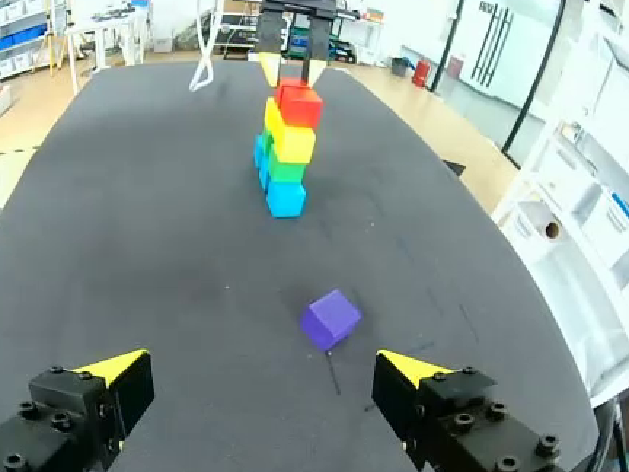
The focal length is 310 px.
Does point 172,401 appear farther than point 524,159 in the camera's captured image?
No

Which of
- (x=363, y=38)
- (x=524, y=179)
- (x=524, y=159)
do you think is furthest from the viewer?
(x=363, y=38)

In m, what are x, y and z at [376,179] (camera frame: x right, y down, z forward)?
(0.085, -0.076, 0.408)

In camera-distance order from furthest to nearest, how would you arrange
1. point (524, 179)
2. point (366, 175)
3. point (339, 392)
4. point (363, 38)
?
point (363, 38) > point (524, 179) > point (366, 175) > point (339, 392)

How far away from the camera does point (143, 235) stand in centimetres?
25.7

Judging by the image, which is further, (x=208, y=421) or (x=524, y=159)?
(x=524, y=159)

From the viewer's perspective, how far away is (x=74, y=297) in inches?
7.61

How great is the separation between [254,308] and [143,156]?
254 millimetres

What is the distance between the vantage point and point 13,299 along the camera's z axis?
0.551 feet

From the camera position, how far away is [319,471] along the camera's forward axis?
158 millimetres

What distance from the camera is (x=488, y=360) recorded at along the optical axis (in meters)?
0.248

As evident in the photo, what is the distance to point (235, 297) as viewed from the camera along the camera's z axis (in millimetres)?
238

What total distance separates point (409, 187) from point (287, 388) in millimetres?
321

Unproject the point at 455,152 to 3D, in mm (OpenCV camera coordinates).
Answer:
(1310, -769, 2564)

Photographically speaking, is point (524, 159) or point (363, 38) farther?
point (363, 38)

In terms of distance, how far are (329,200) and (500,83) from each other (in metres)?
3.965

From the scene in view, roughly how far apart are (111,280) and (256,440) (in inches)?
6.84

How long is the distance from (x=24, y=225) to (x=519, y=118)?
3.926 meters

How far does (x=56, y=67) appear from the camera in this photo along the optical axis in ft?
8.538

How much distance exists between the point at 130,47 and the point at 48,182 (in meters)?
2.539

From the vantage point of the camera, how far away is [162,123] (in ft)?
1.333

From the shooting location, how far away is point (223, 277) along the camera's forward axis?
9.75 inches

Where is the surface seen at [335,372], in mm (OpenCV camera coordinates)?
(18, 101, 213)
